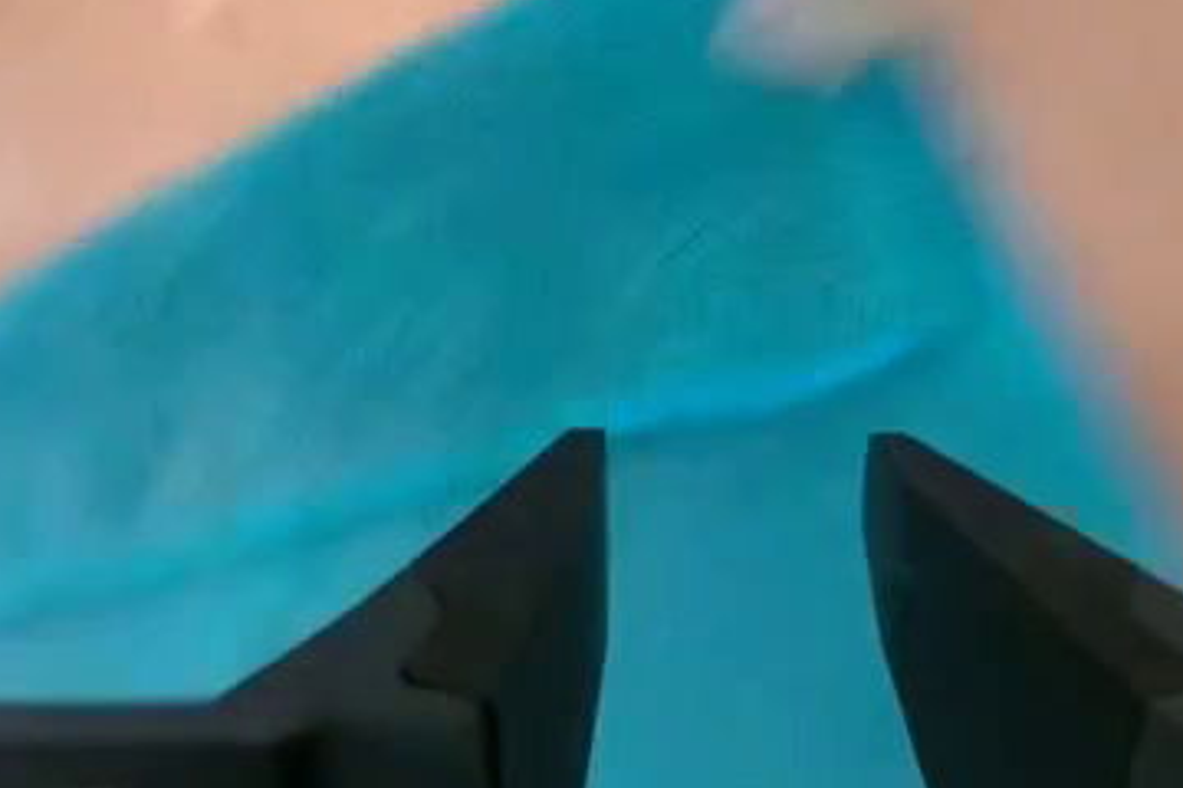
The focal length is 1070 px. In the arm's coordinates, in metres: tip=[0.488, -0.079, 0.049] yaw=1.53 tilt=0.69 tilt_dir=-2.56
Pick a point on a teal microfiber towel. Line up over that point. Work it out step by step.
Teal microfiber towel: at (566, 231)
Going straight down, the gripper lands at: (880, 499)
Offset right in the picture ≈ -0.050 m
Offset up in the picture ≈ 0.044 m
Picture right, in the arm's axes = (cos(yaw), sin(yaw)) = (cos(1.53), sin(1.53)) = (0.041, 0.999)
Picture up, in the arm's axes = (-sin(yaw), cos(yaw)) = (-0.999, 0.041)
Move = offset right * picture right + offset up * picture up = -0.050 * (0.041, 0.999) + 0.044 * (-0.999, 0.041) = (-0.046, -0.048) m
New position = tip + move = (0.488, -0.079) + (-0.046, -0.048) = (0.442, -0.127) m
Length of the move = sqrt((-0.046)^2 + (-0.048)^2) = 0.066 m
Lined up before moving (within 0.02 m)? 0.066 >= 0.02, so no
